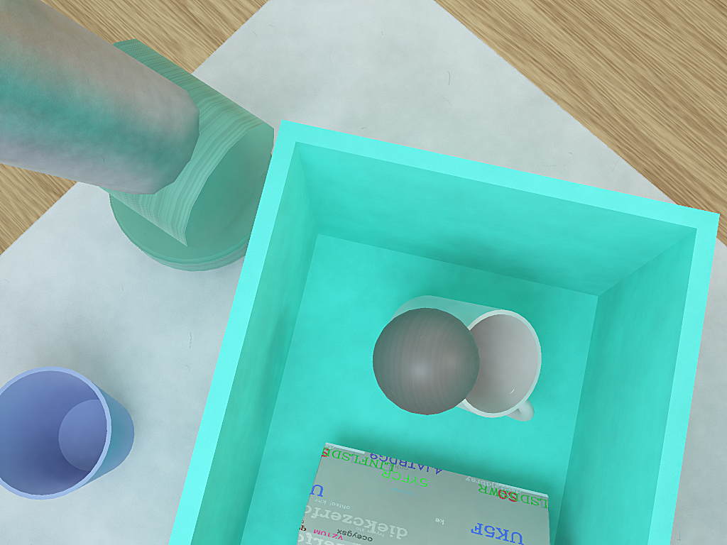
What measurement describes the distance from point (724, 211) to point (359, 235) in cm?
96.0

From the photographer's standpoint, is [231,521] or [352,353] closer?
[231,521]

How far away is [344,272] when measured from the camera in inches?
27.85

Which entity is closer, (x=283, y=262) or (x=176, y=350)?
(x=283, y=262)

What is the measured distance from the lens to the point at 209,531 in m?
0.505

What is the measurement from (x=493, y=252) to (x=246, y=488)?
253 millimetres

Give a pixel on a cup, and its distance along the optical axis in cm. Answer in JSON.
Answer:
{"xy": [59, 433], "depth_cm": 68.1}

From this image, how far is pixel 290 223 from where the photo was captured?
0.553m

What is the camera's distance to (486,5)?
1.509m

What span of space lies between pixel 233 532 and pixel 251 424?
0.300ft

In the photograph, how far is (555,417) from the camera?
0.682 metres

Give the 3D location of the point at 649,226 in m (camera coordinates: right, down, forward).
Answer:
(0.169, -0.027, 0.504)

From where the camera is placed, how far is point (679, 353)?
1.557ft

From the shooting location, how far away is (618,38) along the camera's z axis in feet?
4.900

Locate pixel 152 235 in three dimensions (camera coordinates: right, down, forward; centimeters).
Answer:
(-16.9, -3.0, 68.2)

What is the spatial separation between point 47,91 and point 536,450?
465mm

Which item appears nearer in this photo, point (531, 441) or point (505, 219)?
point (505, 219)

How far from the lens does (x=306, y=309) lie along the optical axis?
70.1 cm
